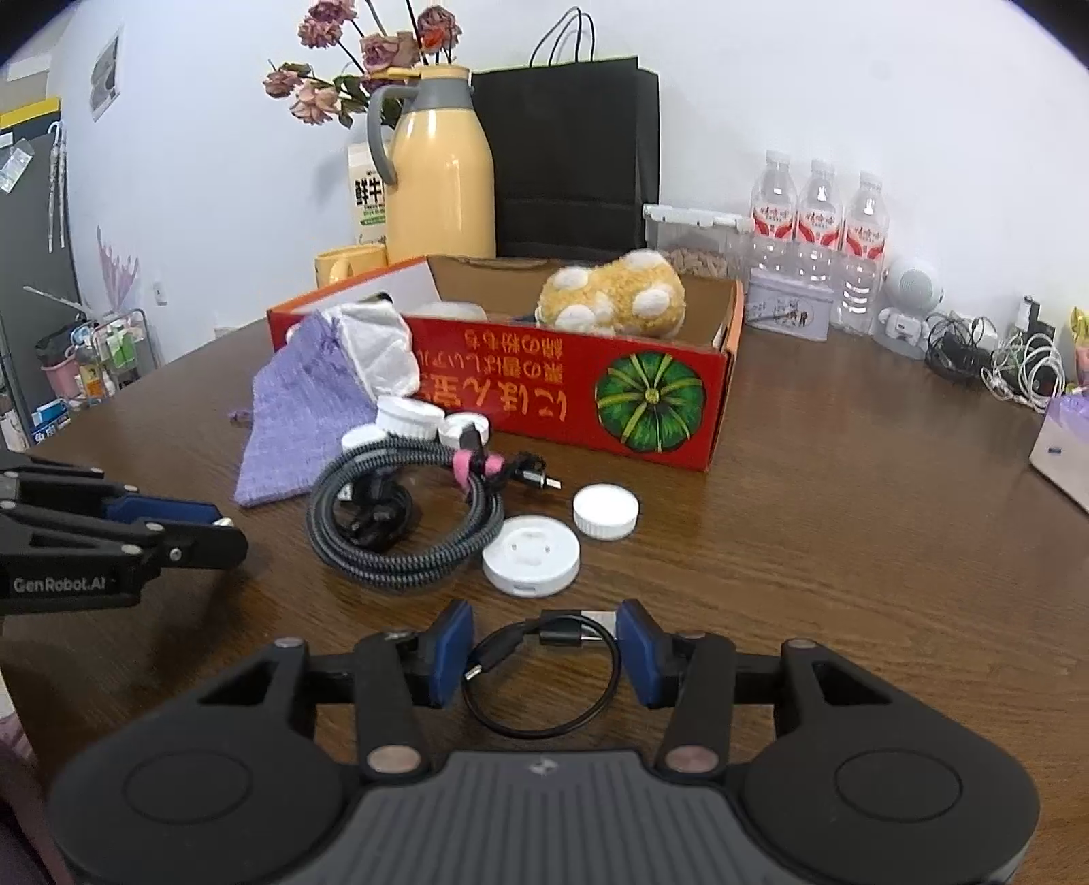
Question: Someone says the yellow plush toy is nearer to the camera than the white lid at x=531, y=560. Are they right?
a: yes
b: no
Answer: b: no

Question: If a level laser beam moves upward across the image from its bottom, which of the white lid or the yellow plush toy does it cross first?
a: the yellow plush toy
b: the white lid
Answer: b: the white lid

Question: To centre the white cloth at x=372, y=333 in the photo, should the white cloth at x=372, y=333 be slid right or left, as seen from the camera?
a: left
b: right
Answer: b: right

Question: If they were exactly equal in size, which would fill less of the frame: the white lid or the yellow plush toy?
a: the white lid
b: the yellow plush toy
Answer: b: the yellow plush toy

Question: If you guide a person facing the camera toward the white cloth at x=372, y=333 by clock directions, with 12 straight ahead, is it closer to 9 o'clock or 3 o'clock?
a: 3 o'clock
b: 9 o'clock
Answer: a: 3 o'clock

